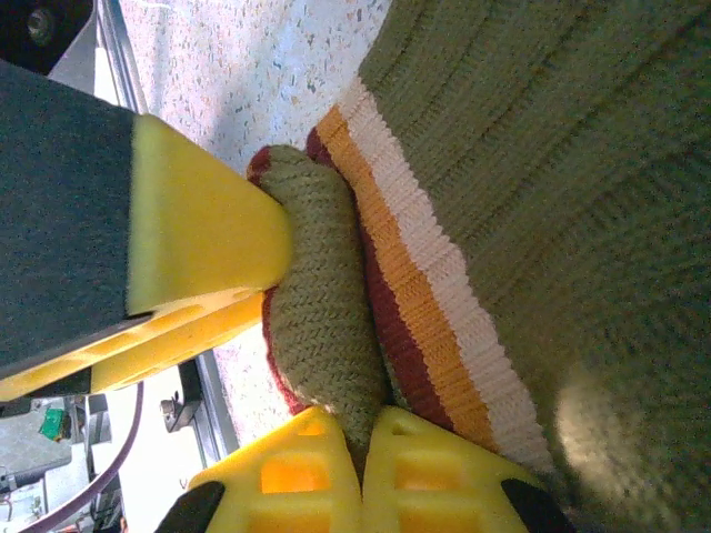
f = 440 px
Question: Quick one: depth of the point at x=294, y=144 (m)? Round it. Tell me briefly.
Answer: Depth: 0.14 metres.

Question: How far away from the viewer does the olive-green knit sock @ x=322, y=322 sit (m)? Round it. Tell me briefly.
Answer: Its depth is about 0.09 metres.

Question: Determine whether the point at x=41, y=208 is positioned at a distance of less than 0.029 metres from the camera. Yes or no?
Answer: no

